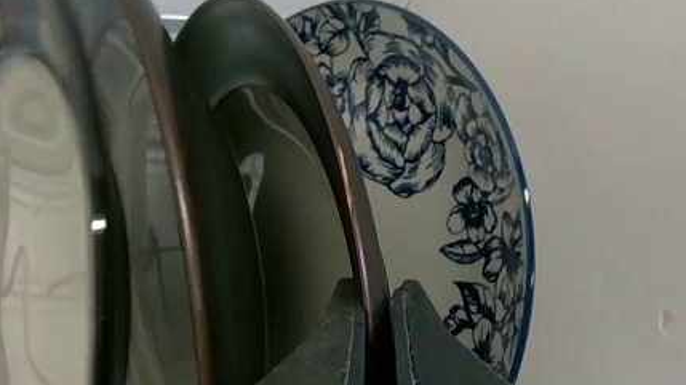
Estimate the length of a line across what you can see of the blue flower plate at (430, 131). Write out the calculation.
True span ≈ 15.1 cm
Edge pixels: (369, 0), (518, 377)
Apparent span = √((518 − 369)² + (377 − 0)²) = 405 px
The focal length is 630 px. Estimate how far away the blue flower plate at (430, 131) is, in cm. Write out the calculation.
Distance from the camera = focal length × true span ÷ apparent span = 630 × 15.1 ÷ 405 = 23.5 cm
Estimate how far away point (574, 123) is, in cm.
34.3
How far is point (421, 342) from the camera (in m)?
0.102
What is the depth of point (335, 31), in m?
0.267
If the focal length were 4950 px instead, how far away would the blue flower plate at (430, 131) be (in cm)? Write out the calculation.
Distance from the camera = focal length × true span ÷ apparent span = 4950 × 15.1 ÷ 405 = 184.6 cm
